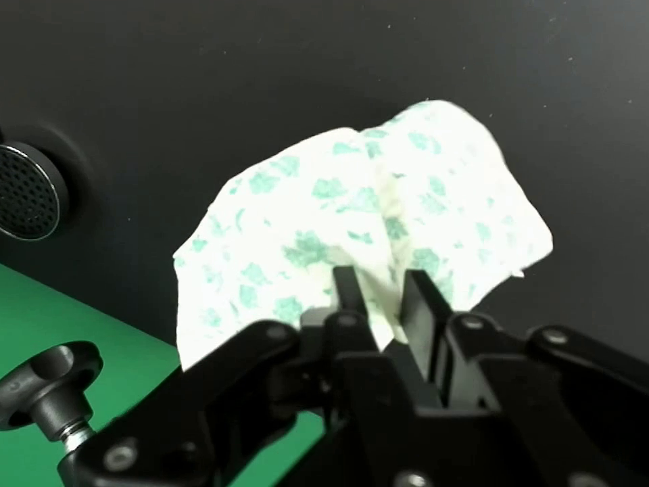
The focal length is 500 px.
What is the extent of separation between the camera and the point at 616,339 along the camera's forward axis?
1.417 feet

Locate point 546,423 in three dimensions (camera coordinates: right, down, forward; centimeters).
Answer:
(3.7, 3.0, 8.6)

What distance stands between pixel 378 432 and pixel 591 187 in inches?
13.89

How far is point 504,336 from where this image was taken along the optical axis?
126 millimetres

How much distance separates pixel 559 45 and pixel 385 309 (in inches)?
9.95

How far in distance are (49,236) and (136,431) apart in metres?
0.418

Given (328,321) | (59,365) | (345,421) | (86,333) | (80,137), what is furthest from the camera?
(86,333)

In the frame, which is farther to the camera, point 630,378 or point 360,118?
point 360,118

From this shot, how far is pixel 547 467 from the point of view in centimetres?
7.5

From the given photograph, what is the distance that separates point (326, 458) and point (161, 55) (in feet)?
1.208

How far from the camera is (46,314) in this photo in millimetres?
701

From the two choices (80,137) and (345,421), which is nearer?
(345,421)

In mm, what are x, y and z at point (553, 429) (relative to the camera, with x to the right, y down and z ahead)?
(38, 31, 85)

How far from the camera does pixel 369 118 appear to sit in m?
0.374

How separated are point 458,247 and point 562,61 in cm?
22.0

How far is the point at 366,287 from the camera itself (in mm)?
176

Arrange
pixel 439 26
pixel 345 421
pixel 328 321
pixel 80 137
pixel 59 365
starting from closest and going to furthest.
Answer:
pixel 345 421 → pixel 328 321 → pixel 59 365 → pixel 439 26 → pixel 80 137

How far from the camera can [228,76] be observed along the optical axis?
14.83 inches

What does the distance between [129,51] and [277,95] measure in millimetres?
123

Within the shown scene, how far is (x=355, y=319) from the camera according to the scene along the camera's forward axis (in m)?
0.129

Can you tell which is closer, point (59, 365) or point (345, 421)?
point (345, 421)

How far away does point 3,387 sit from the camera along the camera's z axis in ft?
0.866

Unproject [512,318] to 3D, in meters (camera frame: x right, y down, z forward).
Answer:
(0.161, 0.065, 0.439)
